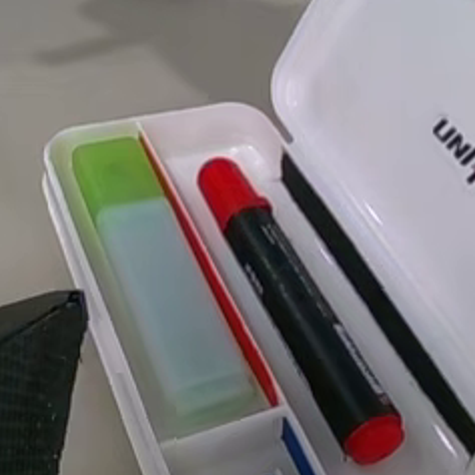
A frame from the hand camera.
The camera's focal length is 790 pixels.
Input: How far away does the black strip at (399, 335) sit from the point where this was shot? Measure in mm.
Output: 257 millimeters.
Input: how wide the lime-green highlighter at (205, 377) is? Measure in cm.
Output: The lime-green highlighter at (205, 377): about 2.6 centimeters.
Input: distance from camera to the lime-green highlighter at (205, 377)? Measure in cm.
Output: Estimated at 23.9 centimeters.
